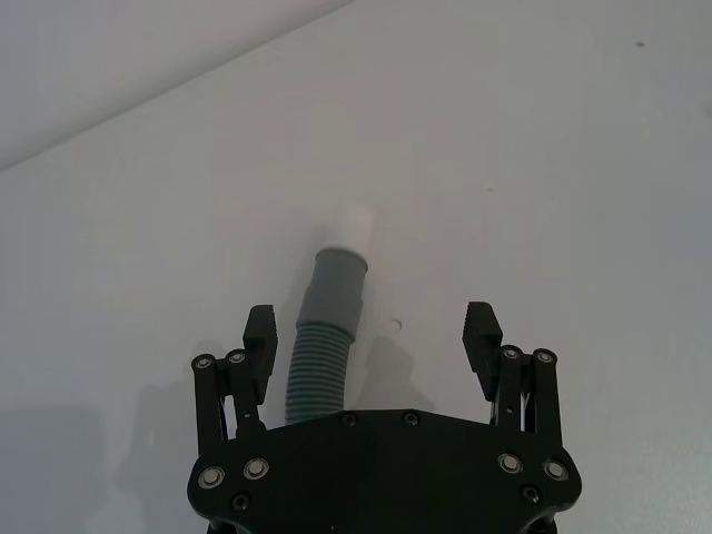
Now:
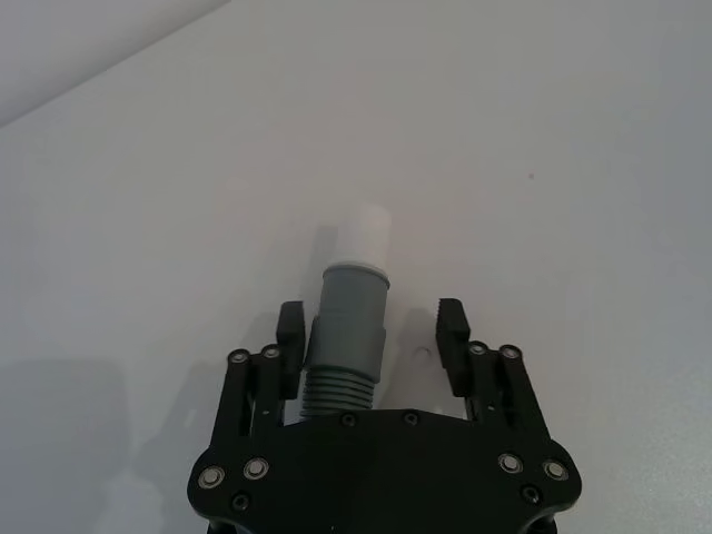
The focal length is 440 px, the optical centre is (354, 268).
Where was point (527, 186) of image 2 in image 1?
[483, 199]
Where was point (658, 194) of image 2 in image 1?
[587, 208]
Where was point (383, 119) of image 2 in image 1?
[371, 145]
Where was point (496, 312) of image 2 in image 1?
[452, 293]
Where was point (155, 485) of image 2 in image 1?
[174, 417]
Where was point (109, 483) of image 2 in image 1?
[139, 414]
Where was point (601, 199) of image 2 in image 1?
[541, 211]
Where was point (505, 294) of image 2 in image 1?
[460, 280]
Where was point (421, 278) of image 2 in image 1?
[393, 266]
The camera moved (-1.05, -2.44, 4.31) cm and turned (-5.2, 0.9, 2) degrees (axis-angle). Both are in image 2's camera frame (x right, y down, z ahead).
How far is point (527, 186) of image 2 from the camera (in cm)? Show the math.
Match in image 1: (483, 199)
Lens distortion: small
Corrected for the turn = (483, 199) rotated by (5.2, -0.9, -2) degrees = (475, 153)
Disparity in x = 475 - 527 = -52 px
Pixels from centre = 475 - 354 = 121 px
Depth = (focal length * move right - pixels from centre * move ahead) / disparity = (440 * (-1.05) - 121 * 4.31) / (-52) = (-462 - 521.51) / (-52) = -983.51 / (-52) = 18.9 cm
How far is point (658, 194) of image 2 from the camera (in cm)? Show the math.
Match in image 1: (587, 208)
Lens distortion: small
Corrected for the turn = (587, 208) rotated by (5.2, -0.9, -2) degrees = (579, 159)
Disparity in x = 579 - 658 = -79 px
Pixels from centre = 579 - 354 = 225 px
Depth = (focal length * move right - pixels from centre * move ahead) / disparity = (440 * (-1.05) - 225 * 4.31) / (-79) = (-462 - 969.75) / (-79) = -1431.75 / (-79) = 18.1 cm
